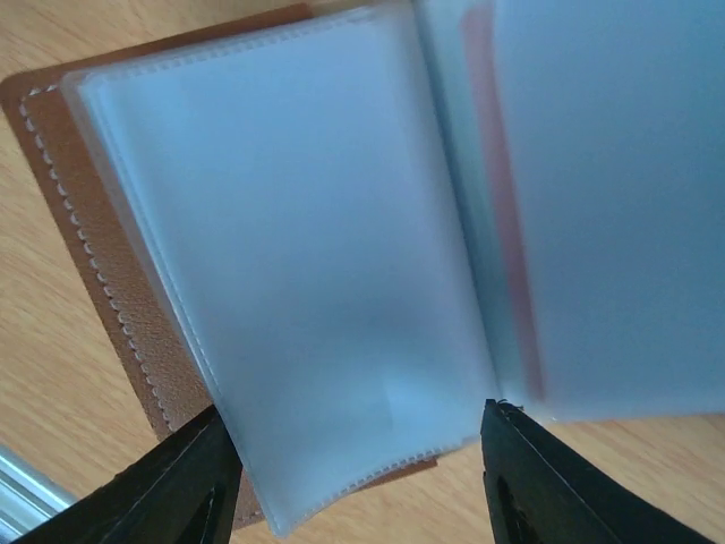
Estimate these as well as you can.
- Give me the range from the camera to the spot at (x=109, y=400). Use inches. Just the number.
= 6.7
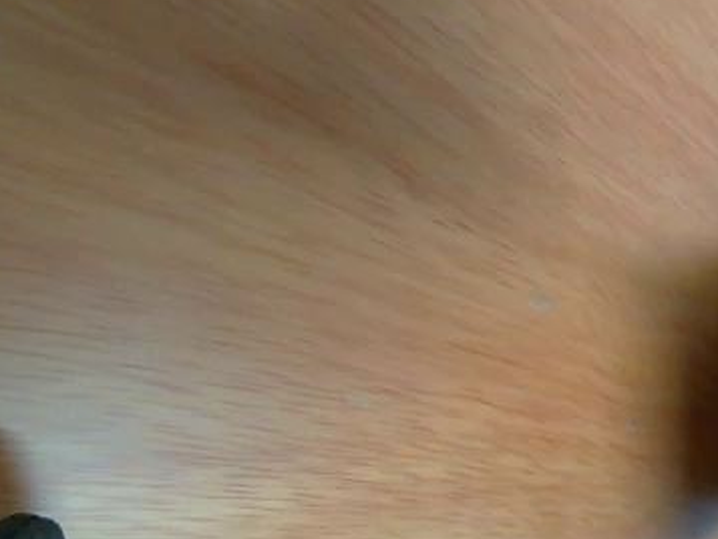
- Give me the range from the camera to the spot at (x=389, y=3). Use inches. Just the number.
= 4.5
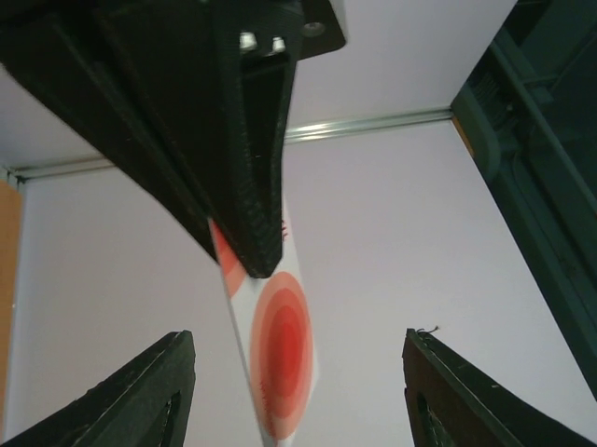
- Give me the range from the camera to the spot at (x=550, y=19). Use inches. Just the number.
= 90.2
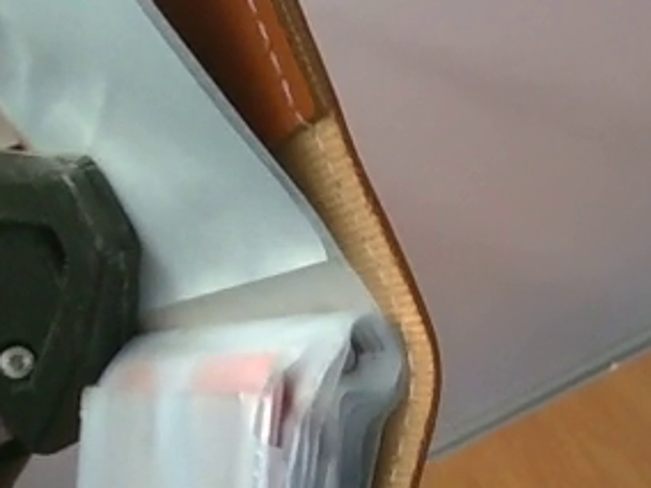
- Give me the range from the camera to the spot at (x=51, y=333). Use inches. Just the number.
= 6.4
